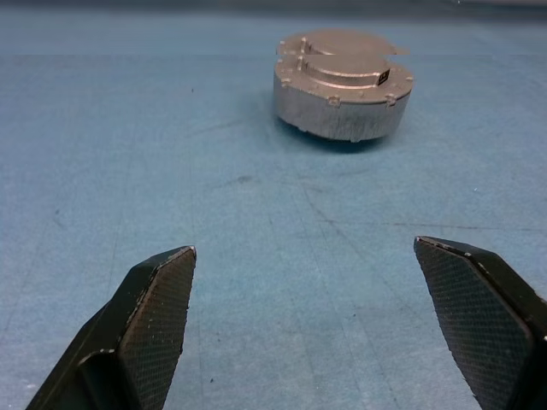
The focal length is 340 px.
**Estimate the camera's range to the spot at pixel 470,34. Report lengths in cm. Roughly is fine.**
40 cm

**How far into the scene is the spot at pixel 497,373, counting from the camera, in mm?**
69 mm

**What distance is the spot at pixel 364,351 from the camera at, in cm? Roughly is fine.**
14 cm

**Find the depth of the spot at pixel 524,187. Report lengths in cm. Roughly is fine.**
22 cm

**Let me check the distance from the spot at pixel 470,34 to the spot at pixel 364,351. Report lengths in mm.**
430 mm

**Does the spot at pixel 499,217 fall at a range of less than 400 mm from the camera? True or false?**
true

